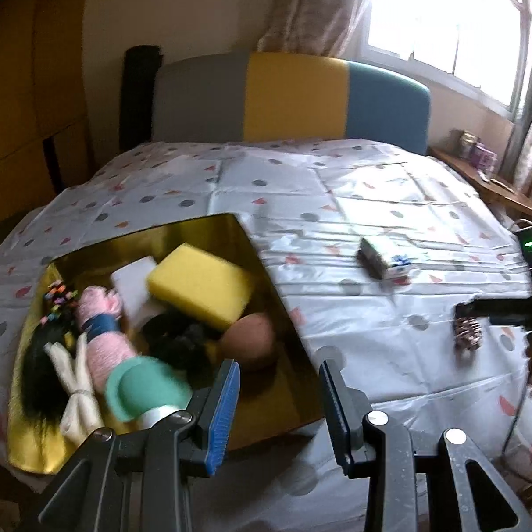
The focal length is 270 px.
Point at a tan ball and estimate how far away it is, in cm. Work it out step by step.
Pixel: (250, 341)
Opposite edges: (219, 357), (276, 333)
Span in the image = sqrt((276 - 219)^2 + (357 - 333)^2) = 62 px
Real span ≈ 5.2 cm
Depth = focal length * real span / span in the image = 270 * 5.2 / 62 = 22.6 cm
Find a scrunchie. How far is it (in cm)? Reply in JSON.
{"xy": [469, 337], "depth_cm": 26.3}
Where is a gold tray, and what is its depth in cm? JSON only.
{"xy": [267, 423], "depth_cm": 20.8}
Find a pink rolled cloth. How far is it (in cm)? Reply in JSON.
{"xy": [103, 335], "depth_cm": 21.1}
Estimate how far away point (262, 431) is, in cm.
20.2
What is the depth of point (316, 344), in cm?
26.7
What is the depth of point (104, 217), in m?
0.425
